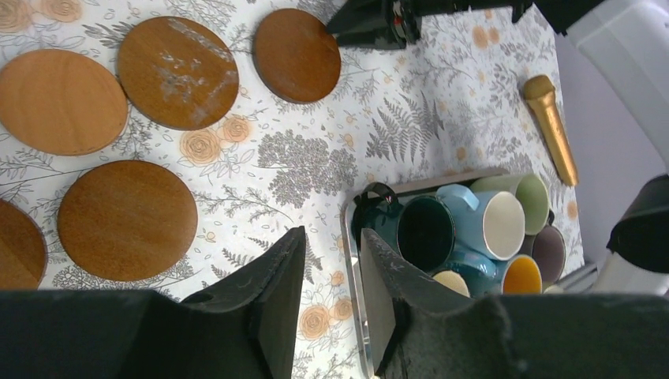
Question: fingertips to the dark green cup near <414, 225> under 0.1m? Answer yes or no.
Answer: No.

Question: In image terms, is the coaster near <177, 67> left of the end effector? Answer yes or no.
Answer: Yes.

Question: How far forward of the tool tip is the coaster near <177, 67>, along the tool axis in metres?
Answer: 0.221m.

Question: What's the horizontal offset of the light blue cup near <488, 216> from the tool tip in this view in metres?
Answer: Right 0.183m.

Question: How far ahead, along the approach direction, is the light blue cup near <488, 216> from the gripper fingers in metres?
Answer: 0.156m.

